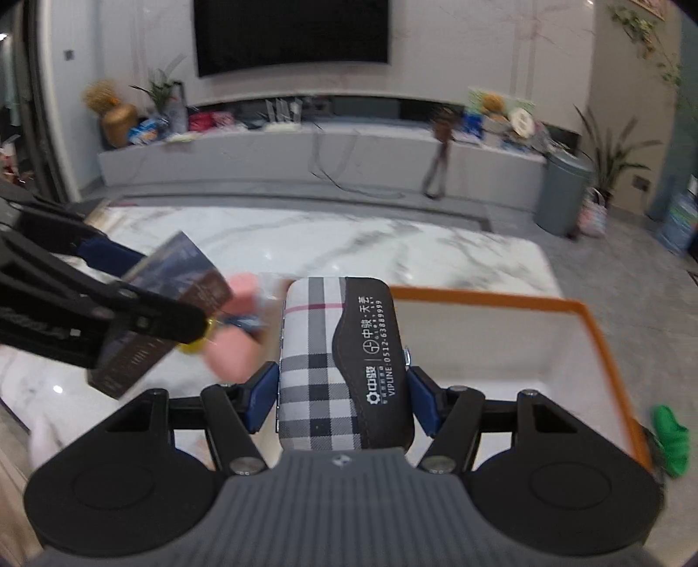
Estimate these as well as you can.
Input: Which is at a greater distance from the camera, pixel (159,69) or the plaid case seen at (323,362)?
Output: Pixel (159,69) is the more distant one.
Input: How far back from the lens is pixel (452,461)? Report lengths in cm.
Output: I'd estimate 5.5 cm.
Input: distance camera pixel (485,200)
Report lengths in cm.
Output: Estimated at 163.0 cm.
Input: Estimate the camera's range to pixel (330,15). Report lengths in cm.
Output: About 127.5 cm from the camera.
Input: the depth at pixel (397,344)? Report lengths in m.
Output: Pixel (397,344) sits about 0.144 m away.
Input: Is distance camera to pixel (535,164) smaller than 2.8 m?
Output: Yes.
